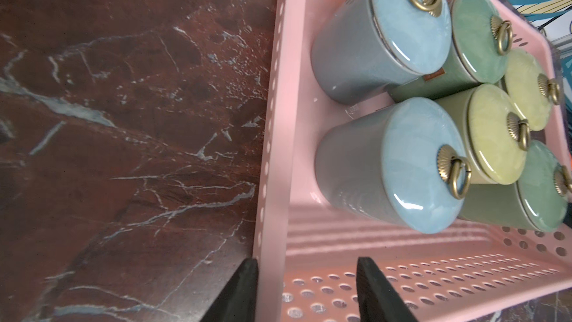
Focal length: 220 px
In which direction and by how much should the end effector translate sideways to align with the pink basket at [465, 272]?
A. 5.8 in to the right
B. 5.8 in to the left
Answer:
A.
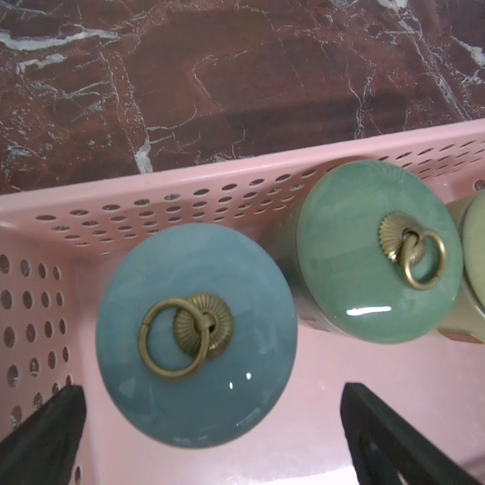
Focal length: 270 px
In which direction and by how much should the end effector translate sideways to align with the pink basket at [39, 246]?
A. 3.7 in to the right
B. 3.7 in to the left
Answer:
B.
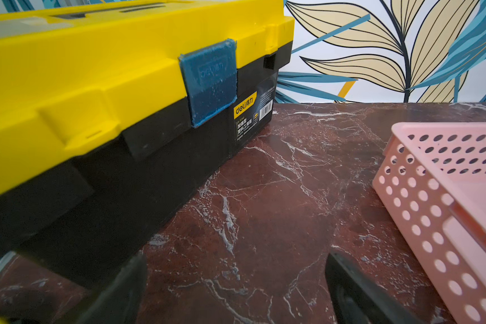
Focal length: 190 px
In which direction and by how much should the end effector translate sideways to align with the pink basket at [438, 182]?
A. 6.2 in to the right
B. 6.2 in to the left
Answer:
A.
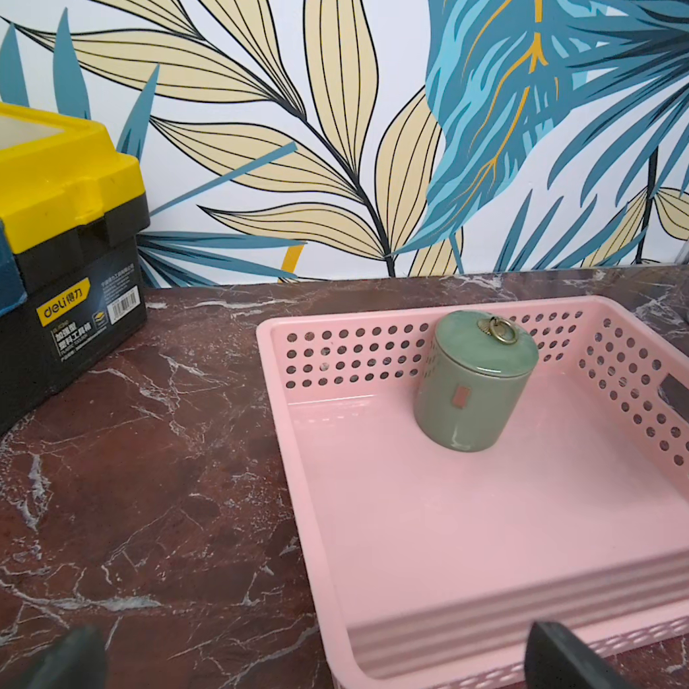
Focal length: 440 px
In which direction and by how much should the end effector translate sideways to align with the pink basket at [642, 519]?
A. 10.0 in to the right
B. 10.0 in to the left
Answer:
A.
